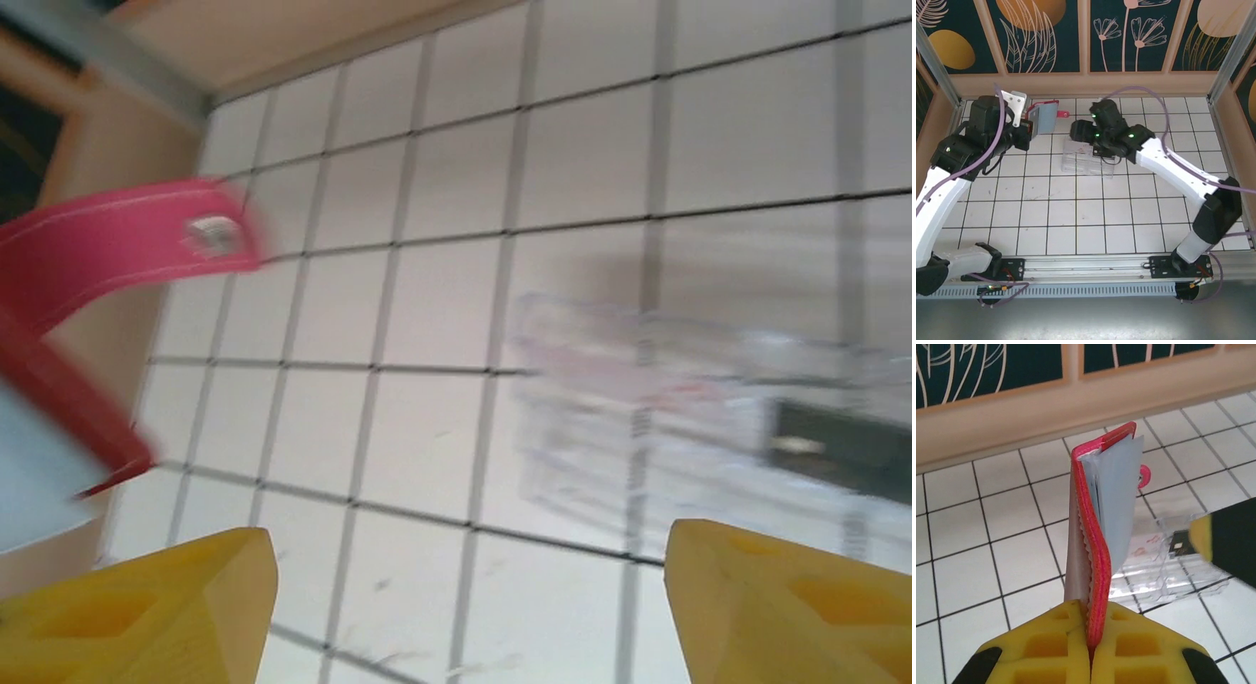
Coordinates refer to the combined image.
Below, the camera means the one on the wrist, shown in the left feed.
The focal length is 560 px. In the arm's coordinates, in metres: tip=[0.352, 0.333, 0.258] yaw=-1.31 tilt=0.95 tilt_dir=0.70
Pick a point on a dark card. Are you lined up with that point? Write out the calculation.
Dark card: at (841, 446)
Spot straight below the gripper: (708, 554)
Offset right in the picture ≈ 0.064 m
Offset up in the picture ≈ 0.036 m
Picture right, in the arm's axes = (cos(yaw), sin(yaw)) = (cos(-1.31), sin(-1.31)) = (0.258, -0.966)
Picture up, in the arm's axes = (-sin(yaw), cos(yaw)) = (0.966, 0.258)
Move = offset right × picture right + offset up × picture up = 0.064 × (0.258, -0.966) + 0.036 × (0.966, 0.258) = (0.051, -0.053) m
Goal = tip + move = (0.352, 0.333) + (0.051, -0.053) = (0.403, 0.280) m
Distance to move = √(0.051² + (-0.053)²) = 0.074 m
Lined up (within 0.02 m)? 0.074 ≥ 0.02, so no
